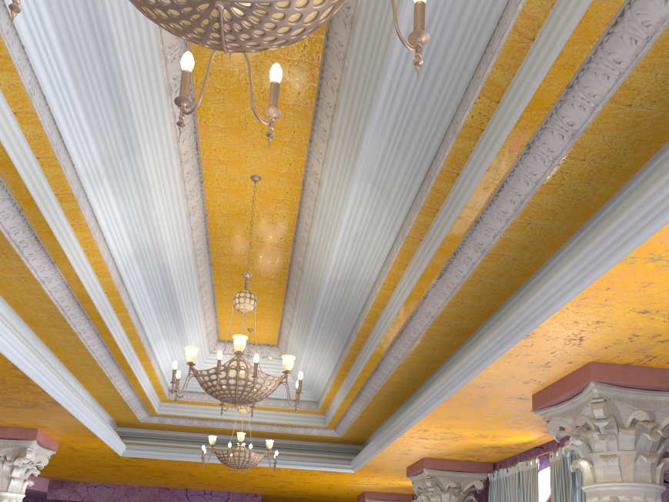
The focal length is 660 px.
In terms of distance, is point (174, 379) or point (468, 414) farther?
point (468, 414)

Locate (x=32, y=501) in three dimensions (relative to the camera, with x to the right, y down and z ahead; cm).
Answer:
(-802, 648, 1629)

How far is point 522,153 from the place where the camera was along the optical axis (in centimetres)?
390

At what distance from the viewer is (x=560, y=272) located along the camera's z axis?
4017 mm

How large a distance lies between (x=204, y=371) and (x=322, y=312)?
2.66 metres

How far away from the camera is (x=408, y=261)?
557 centimetres

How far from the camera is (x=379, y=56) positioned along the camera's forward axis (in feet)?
13.8

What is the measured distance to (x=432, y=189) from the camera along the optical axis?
467 centimetres

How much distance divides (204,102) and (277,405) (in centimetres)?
632

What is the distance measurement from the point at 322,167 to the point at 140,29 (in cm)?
182

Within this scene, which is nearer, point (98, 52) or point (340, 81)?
point (98, 52)

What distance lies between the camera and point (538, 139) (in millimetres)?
3766

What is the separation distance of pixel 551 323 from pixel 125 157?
10.7 ft

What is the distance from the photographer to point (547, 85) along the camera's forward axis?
11.3ft

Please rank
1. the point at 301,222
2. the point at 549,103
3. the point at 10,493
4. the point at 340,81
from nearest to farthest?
1. the point at 549,103
2. the point at 340,81
3. the point at 301,222
4. the point at 10,493

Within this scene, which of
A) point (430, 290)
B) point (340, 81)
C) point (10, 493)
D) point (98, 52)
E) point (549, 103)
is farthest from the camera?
point (10, 493)

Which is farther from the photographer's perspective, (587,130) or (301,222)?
(301,222)

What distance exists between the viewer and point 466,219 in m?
4.56

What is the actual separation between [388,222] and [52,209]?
2.55 meters

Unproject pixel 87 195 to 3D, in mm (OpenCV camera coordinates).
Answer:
(-1894, -408, 5272)

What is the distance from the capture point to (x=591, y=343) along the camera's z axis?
4670 millimetres

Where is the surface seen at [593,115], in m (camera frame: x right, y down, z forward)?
(1.25, -0.62, 3.46)

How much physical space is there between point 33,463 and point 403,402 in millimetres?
5382
